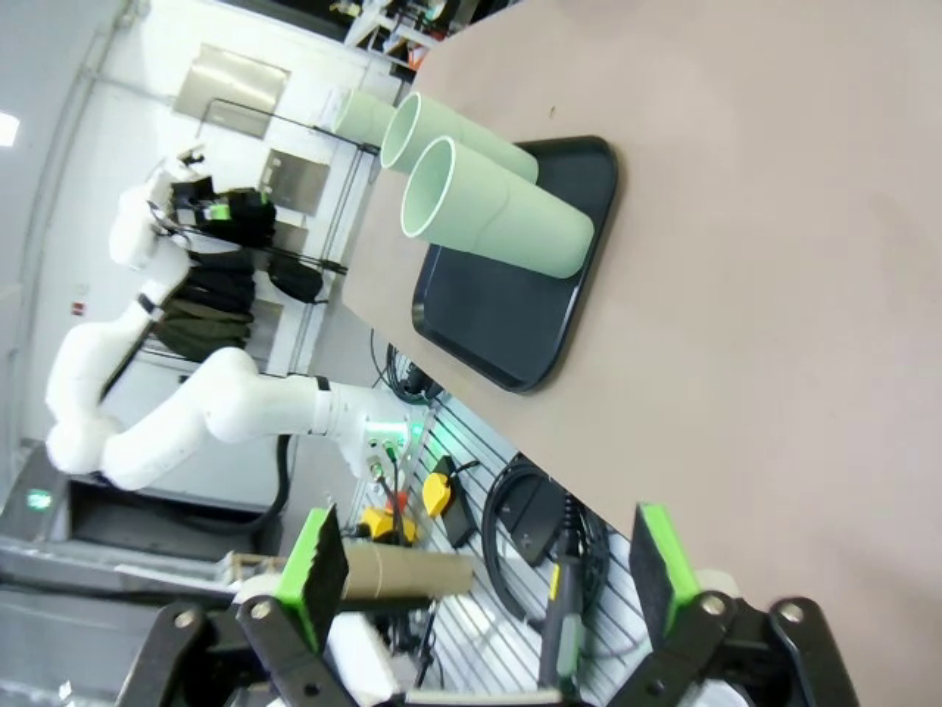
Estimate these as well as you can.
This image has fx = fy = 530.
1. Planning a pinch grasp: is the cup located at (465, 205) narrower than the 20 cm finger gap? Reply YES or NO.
YES
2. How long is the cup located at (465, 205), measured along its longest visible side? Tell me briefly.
Roughly 17.1 cm at its longest.
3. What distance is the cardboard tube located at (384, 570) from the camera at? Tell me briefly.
About 69.0 cm.
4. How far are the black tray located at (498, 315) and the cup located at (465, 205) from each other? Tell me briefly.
About 20.4 cm, straight-line.
